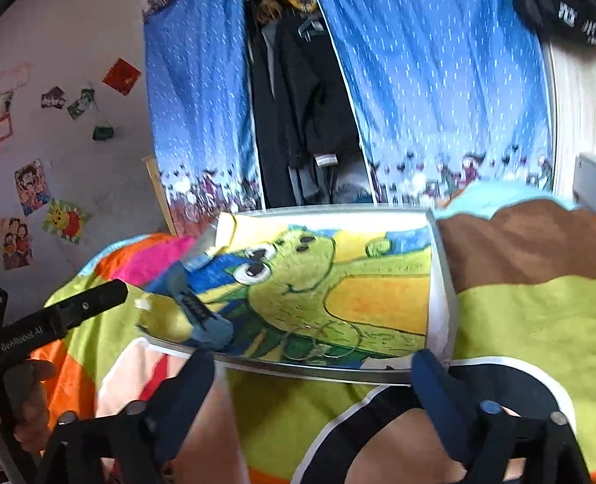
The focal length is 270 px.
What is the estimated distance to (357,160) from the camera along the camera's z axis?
1.103 meters

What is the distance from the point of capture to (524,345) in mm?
169

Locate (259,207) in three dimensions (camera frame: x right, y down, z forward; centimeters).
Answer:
(-16.5, -14.7, 115.2)

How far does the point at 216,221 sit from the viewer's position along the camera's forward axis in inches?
18.12

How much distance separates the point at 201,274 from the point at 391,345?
0.291 m

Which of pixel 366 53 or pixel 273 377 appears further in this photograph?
pixel 366 53

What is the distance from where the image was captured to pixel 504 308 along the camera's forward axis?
20.6 centimetres

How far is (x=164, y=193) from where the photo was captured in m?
1.266

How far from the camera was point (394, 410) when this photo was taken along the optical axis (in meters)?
0.181

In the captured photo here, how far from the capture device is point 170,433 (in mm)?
61

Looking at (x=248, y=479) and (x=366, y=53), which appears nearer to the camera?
(x=248, y=479)

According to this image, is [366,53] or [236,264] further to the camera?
[366,53]

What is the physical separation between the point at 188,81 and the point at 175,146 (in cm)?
33.3

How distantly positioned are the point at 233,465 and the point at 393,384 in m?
0.180

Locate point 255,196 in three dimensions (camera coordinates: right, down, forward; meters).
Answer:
(-0.178, -0.194, 1.120)

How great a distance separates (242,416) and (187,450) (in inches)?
3.82

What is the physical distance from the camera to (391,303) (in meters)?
0.268

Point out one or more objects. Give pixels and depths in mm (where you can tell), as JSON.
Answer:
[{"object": "watch", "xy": [205, 322], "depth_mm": 257}, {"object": "bright patchwork bedcover", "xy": [561, 324]}, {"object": "shallow white tray", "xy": [444, 288], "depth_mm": 237}]
